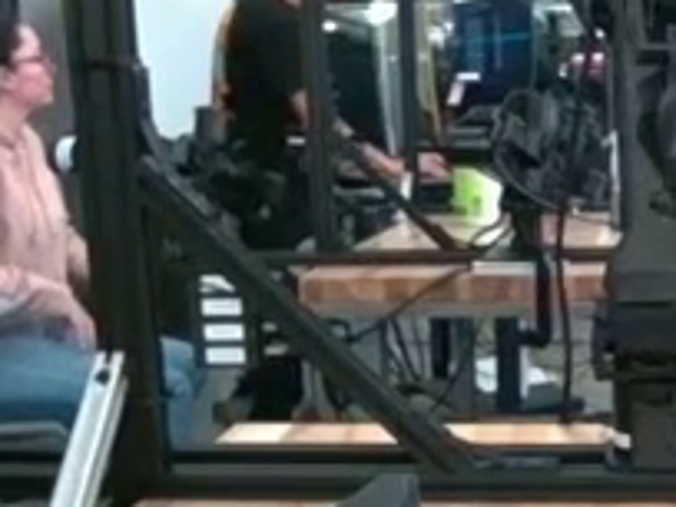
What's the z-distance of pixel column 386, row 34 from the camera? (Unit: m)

roughly 3.426 metres

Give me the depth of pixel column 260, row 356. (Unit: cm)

roughly 198.5 centimetres

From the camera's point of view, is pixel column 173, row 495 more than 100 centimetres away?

no

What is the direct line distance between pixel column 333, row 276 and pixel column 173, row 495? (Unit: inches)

roughly 42.0 inches

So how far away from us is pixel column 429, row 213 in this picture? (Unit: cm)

roughly 221.8 centimetres

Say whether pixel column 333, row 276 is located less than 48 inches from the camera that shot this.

no

